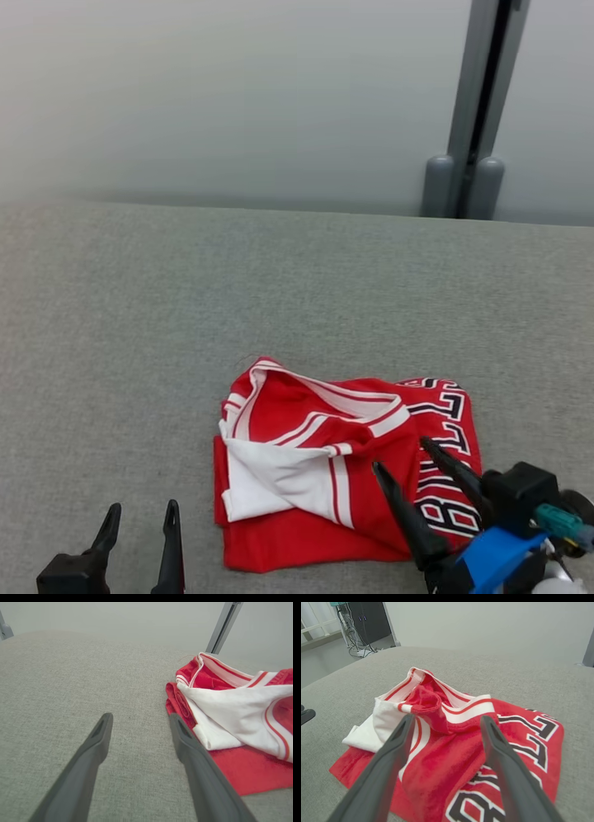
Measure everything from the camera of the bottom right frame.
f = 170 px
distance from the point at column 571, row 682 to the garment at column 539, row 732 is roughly 171 millimetres
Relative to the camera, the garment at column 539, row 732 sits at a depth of 145 millimetres.
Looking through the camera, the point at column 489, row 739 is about 87 millimetres away.
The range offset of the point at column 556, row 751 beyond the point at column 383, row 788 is 68 millimetres.
